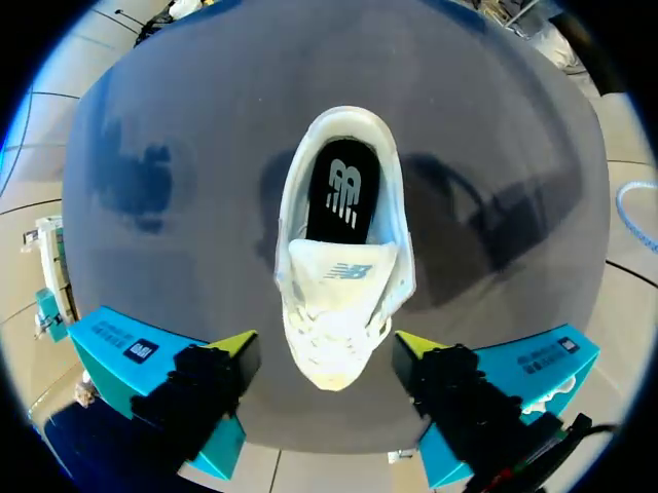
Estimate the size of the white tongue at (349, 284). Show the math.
Physical span ≈ 6.0 cm
Endpoints: (296, 282), (384, 286)
Span in pixels = √((384 − 296)² + (286 − 282)²) = 88 px
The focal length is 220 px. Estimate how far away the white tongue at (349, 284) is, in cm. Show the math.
Depth = focal length × physical span / span in pixels = 220 × 6.0 / 88 = 15.0 cm
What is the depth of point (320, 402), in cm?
29.6
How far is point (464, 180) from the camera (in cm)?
21.4
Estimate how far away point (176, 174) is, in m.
0.231
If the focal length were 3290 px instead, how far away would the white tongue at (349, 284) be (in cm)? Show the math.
Depth = focal length × physical span / span in pixels = 3290 × 6.0 / 88 = 224.3 cm
